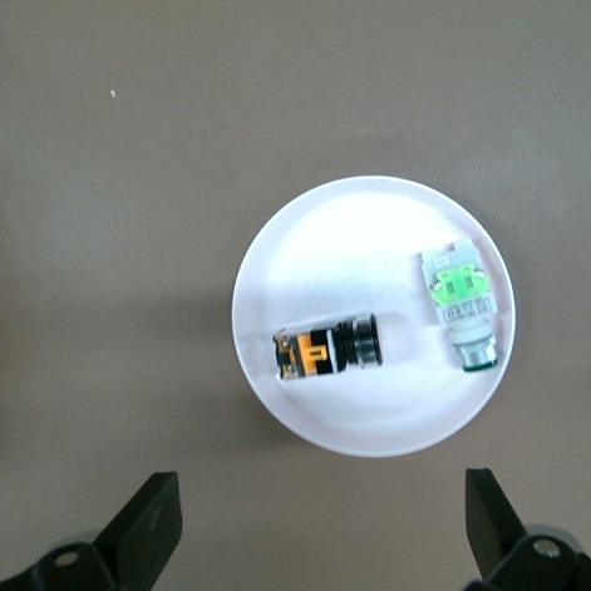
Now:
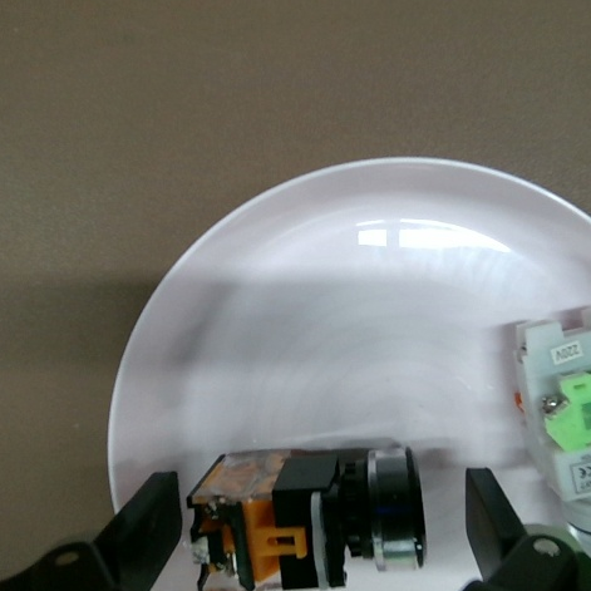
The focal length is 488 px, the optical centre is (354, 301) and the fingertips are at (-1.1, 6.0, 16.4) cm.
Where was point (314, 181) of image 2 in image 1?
[318, 191]
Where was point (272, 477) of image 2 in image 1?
[309, 328]
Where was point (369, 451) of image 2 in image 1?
[354, 317]
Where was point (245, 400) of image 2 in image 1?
[294, 301]
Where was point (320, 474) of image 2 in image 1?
[331, 324]
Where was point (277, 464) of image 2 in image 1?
[311, 326]
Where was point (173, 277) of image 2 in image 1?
[254, 245]
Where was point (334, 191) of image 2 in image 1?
[328, 195]
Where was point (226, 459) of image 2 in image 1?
[287, 327]
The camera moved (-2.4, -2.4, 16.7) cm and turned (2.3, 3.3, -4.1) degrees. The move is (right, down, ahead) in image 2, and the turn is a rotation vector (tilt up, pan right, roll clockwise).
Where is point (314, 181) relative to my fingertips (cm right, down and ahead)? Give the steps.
In image 1: (318, 191)
Lens distortion: small
Without the rotation = (318, 191) rotated by (-2.3, -3.3, 4.1) degrees = (297, 208)
Shift in y = 208 - 181 = 27 px
Pixels from centre = 208 - 301 = -93 px
Depth = (focal length * move down - pixels from centre * move ahead) / shift = (488 * (-2.4) - (-93) * 16.7) / 27 = (-1171.2 - (-1553.1)) / 27 = 381.9 / 27 = 14.1 cm
Right of the camera = (x - centre x) * depth / focal length = (314 - 354) * 14.1 / 488 = -1.2 cm
Down from the camera = (y - centre y) * depth / focal length = (181 - 301) * 14.1 / 488 = -3.5 cm
Offset = (right, down, depth) - fingertips = (-1.2, -3.5, 14.1) - (-1.1, 6.0, 16.4) = (-0.1, -9.5, -2.3) cm
Is that point where the fingertips would close? no
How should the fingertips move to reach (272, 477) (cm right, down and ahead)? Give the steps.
In image 1: (309, 328)
Lens distortion: small
Without the rotation = (309, 328) rotated by (-2.3, -3.3, 4.1) degrees = (278, 344)
Shift in y = 344 - 477 = -133 px
Pixels from centre = 344 - 301 = 43 px
Depth = (focal length * move down - pixels from centre * move ahead) / shift = (488 * (-2.4) - 43 * 16.7) / (-133) = (-1171.2 - 718.1) / (-133) = -1889.3 / (-133) = 14.2 cm
Right of the camera = (x - centre x) * depth / focal length = (272 - 354) * 14.2 / 488 = -2.4 cm
Down from the camera = (y - centre y) * depth / focal length = (477 - 301) * 14.2 / 488 = 5.1 cm
Offset = (right, down, depth) - fingertips = (-2.4, 5.1, 14.2) - (-1.1, 6.0, 16.4) = (-1.3, -0.9, -2.2) cm
Is that point where the fingertips would close? maybe
